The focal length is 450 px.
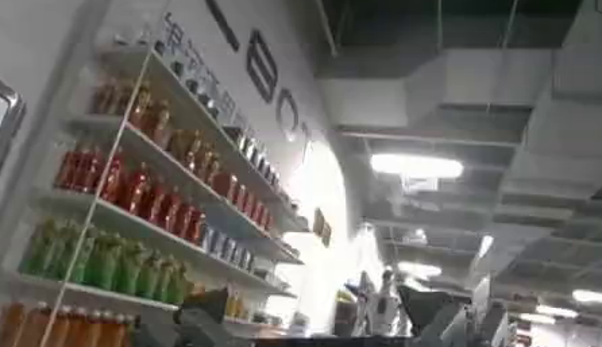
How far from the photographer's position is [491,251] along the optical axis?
7.837 metres

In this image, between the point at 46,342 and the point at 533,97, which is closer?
the point at 46,342

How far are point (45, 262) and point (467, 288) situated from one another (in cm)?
729.4

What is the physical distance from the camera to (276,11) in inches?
155.53

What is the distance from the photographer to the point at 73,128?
1.809 metres

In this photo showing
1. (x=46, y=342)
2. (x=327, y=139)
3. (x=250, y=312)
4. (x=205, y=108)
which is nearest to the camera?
(x=46, y=342)

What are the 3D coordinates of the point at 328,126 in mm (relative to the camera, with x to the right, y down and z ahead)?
(355, -601, 5801)

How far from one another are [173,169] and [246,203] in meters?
0.912

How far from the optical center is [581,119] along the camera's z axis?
439.5 centimetres

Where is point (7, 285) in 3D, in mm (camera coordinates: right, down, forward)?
(-1093, 416, 1622)

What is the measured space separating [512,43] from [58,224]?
4.137m

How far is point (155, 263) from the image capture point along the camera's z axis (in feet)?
6.853

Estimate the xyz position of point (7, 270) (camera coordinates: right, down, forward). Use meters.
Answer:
(-1.085, 0.359, 1.613)

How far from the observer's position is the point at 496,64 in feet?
14.765

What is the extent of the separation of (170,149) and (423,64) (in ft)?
10.741

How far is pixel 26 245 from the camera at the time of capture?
1.680m

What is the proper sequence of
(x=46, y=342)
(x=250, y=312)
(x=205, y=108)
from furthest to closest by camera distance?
(x=250, y=312) → (x=205, y=108) → (x=46, y=342)

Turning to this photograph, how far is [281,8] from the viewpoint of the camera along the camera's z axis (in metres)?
4.079

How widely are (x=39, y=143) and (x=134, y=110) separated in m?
0.383

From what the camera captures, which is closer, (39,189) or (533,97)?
(39,189)

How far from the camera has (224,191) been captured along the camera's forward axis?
105.48 inches

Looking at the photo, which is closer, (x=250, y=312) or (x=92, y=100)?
(x=92, y=100)

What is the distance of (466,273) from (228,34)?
6265 millimetres
